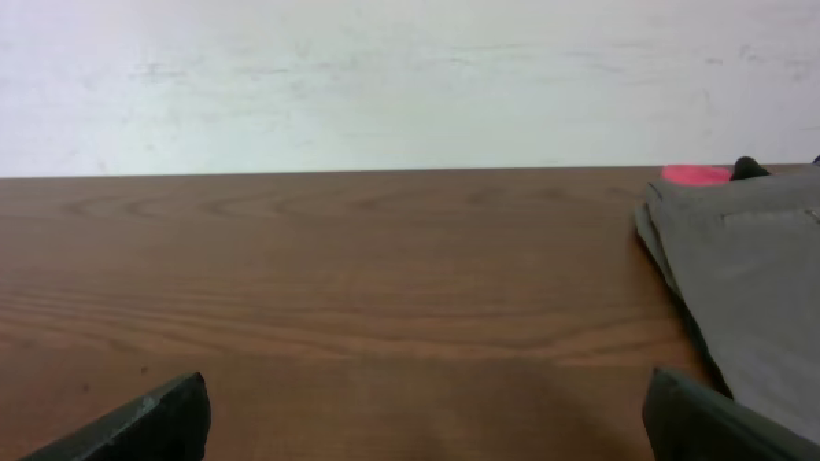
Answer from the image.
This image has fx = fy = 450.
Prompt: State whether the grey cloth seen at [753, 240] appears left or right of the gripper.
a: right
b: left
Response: a

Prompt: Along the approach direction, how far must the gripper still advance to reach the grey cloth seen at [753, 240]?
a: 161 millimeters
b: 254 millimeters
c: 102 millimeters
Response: b

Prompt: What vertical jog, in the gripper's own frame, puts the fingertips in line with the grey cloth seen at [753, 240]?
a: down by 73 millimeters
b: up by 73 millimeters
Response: a

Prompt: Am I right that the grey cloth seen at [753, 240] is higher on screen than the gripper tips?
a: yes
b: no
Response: a

